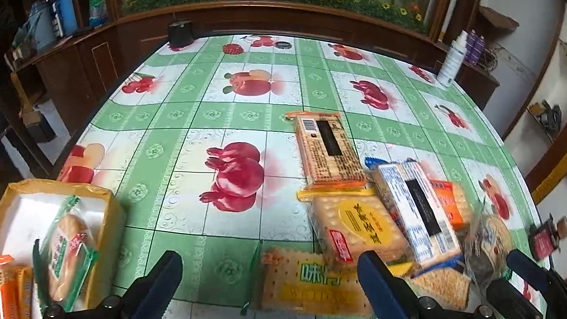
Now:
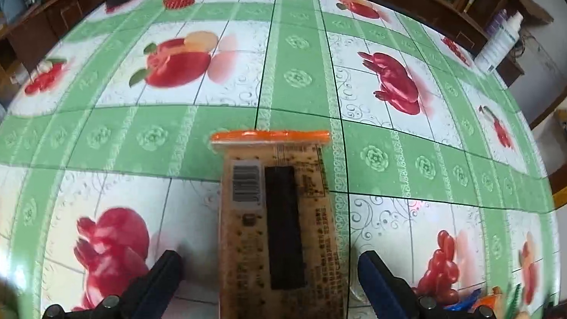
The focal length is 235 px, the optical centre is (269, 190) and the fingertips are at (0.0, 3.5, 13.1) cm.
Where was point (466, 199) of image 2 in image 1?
[424, 147]
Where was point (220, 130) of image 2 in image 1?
[287, 112]
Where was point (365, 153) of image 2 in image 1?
[358, 124]
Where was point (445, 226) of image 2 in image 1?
[410, 156]
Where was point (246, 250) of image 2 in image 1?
[314, 144]
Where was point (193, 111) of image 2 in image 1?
[270, 106]
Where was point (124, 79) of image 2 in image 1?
[218, 90]
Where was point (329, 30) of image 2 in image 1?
[331, 69]
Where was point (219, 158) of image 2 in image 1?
[289, 124]
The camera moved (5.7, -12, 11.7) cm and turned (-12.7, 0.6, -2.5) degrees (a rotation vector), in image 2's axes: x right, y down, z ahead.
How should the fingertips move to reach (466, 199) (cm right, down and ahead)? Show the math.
Match in image 1: (424, 147)
Lens distortion: too large to triangulate
Depth ≈ 14.7 cm
Right of the camera ≈ 16.8 cm
Down from the camera ≈ 0.8 cm
From the fingertips = (right, down, depth) − fingertips = (16.8, 0.8, 14.7) − (0.0, 3.5, 13.1) = (16.8, -2.7, 1.6) cm
Would closing now pinch that exact spot? no
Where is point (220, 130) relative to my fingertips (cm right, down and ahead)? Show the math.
Match in image 1: (287, 112)
Lens distortion: small
With the camera's turn undone = (287, 112) rotated by (12.7, -0.6, 2.5) degrees = (291, 50)
Disparity in y = 50 − 130 = -80 px
Pixels from centre = 50 − 190 = -140 px
Depth = (focal length × move down − pixels from centre × move ahead) ÷ disparity = (235 × (-12) − (-140) × 11.7) ÷ (-80) = (-2820 − (-1638)) ÷ (-80) = -1182 ÷ (-80) = 14.8 cm
Right of the camera ≈ -3.2 cm
Down from the camera ≈ -3.9 cm
From the fingertips = (right, down, depth) − fingertips = (-3.2, -3.9, 14.8) − (0.0, 3.5, 13.1) = (-3.2, -7.4, 1.7) cm
Would closing now pinch that exact spot? no
